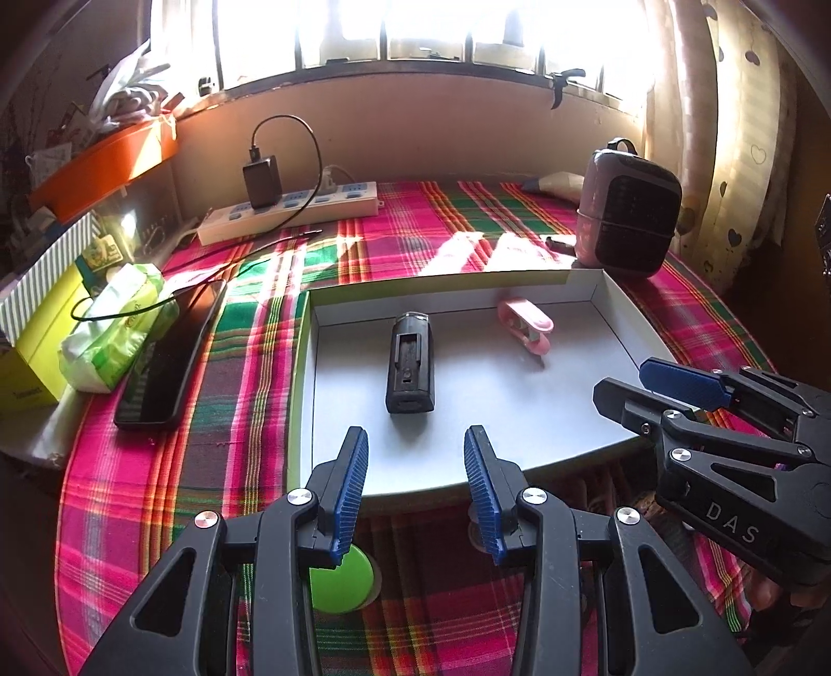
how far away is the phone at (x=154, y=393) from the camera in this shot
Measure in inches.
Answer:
Around 7.1 inches
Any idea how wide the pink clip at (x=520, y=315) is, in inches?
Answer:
Around 1.0 inches
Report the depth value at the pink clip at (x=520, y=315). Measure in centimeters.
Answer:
Around 20.9 centimeters
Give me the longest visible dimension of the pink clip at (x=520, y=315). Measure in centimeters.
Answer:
Around 4.5 centimeters
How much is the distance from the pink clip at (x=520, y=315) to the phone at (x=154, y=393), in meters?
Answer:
Around 0.275 meters
